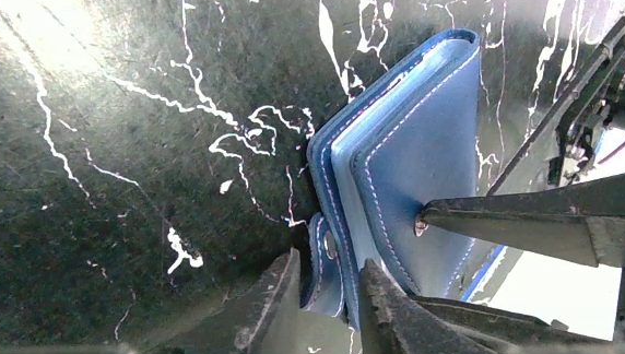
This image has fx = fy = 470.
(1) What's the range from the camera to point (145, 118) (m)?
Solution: 0.099 metres
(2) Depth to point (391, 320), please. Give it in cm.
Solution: 9.0 centimetres
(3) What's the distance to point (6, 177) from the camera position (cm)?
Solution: 8.3 centimetres
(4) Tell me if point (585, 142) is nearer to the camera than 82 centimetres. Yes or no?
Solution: yes
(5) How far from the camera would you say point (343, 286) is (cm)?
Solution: 16.9 centimetres
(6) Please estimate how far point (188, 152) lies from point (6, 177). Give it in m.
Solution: 0.036 metres
